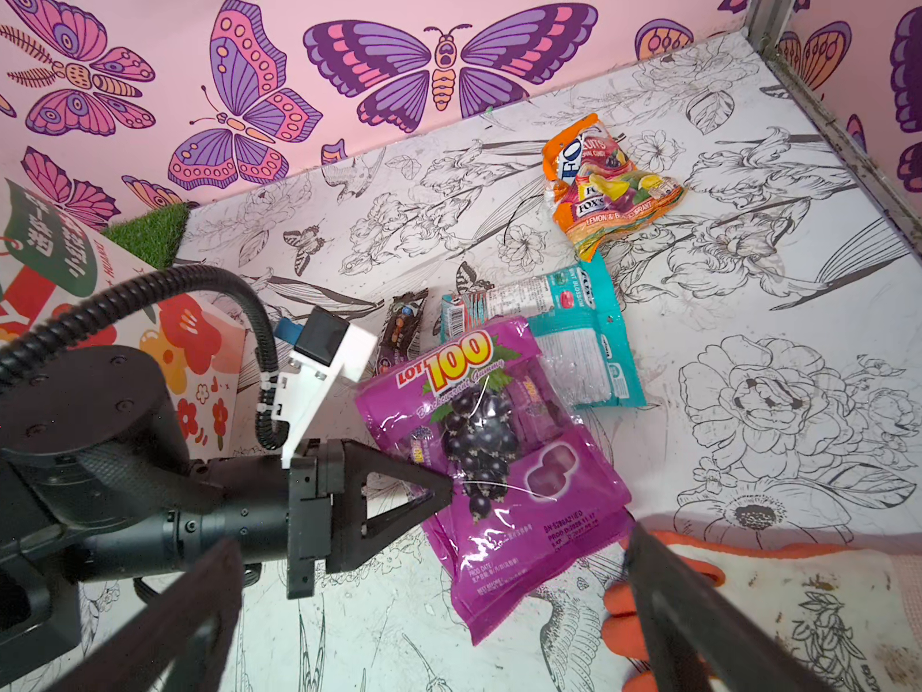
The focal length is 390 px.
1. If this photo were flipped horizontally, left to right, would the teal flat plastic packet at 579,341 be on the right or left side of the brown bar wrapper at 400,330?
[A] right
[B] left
[B]
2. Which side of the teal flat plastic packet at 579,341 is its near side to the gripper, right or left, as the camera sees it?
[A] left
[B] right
[A]
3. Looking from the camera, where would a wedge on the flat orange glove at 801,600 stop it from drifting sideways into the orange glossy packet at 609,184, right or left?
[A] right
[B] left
[B]
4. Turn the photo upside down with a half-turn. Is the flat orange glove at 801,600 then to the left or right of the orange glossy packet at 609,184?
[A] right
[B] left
[B]
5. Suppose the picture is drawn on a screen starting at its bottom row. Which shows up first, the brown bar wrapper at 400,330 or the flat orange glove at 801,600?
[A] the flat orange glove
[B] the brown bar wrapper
[A]
